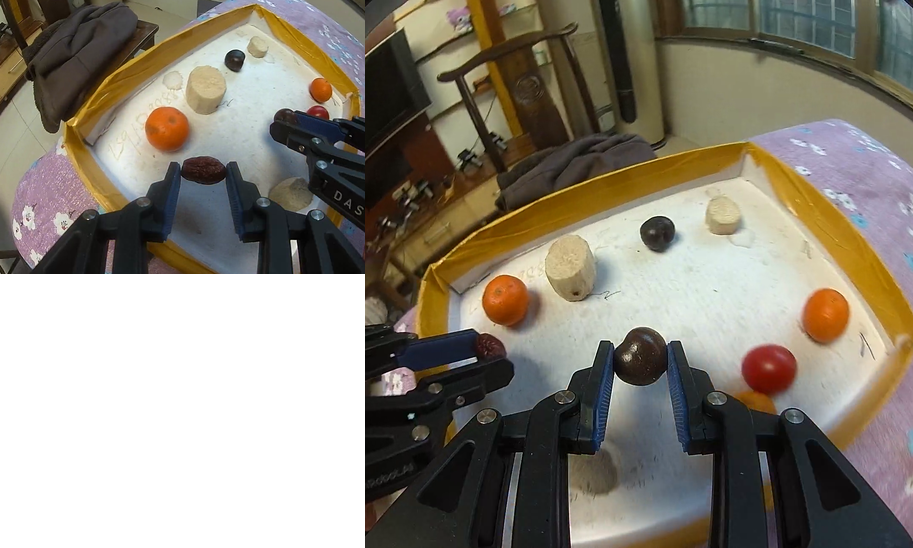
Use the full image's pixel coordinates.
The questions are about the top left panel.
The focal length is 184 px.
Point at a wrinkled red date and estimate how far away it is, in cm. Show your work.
Position in the image: (204, 173)
Edges: (203, 155), (203, 184)
Size in the image = 184 - 155 = 29 px
True size ≈ 1.9 cm
Distance from the camera = focal length × true size / size in the image = 184 × 1.9 / 29 = 12.1 cm
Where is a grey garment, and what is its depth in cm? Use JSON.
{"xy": [77, 54], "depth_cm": 43.4}
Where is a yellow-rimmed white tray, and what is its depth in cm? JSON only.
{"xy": [133, 63], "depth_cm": 13.6}
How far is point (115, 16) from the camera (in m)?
0.56
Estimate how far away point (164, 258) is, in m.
0.08
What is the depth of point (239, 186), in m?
0.09
